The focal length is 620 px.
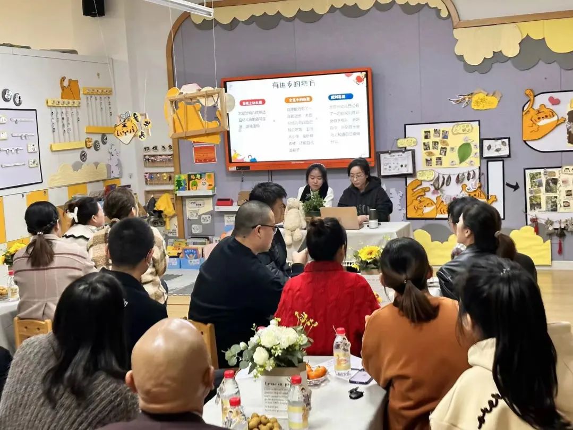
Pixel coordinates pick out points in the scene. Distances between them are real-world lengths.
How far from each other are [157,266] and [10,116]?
3.19 meters

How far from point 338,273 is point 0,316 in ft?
8.47

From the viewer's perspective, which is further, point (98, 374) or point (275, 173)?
point (275, 173)

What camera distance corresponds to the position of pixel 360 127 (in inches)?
291

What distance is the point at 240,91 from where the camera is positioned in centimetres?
782

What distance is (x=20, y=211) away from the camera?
6505 millimetres

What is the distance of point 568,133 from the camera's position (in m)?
6.78

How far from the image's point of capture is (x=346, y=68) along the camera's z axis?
7.46m

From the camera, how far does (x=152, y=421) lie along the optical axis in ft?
4.97

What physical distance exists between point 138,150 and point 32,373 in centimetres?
664

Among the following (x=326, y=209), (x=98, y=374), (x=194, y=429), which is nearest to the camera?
(x=194, y=429)

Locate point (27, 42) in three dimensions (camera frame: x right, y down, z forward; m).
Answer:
(-3.46, -2.30, 8.25)

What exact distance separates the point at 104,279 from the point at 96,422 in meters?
0.46

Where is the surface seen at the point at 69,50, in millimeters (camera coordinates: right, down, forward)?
(-2720, -2066, 7739)

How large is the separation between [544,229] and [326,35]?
3.43m

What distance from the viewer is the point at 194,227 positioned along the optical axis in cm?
838

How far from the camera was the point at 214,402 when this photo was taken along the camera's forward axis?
98.1 inches

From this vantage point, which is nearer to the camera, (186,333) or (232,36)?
(186,333)

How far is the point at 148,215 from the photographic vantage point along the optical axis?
8134 millimetres

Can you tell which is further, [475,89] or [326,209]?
[475,89]

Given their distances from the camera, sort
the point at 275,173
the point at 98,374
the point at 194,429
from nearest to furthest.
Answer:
1. the point at 194,429
2. the point at 98,374
3. the point at 275,173

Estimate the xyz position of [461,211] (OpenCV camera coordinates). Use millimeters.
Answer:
(994, -21, 3507)

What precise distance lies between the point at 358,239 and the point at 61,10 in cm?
546
